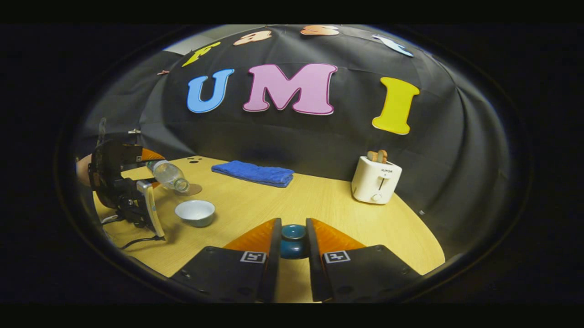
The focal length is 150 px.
Prompt: Along the viewing direction, how far away is the point at 317,239? Use centimeters. Roughly is fine. Leave out the unit.
Response: 10

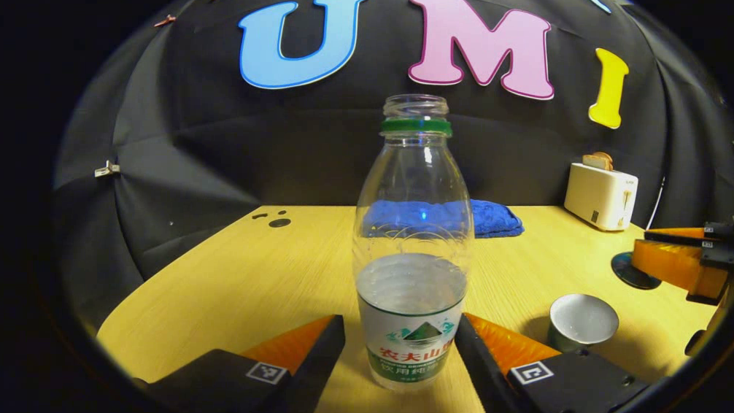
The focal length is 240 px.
Prompt: Along the viewing direction, how far away is the point at 385,95? Use centimeters. Roughly is fine. Leave out the unit.
Response: 42

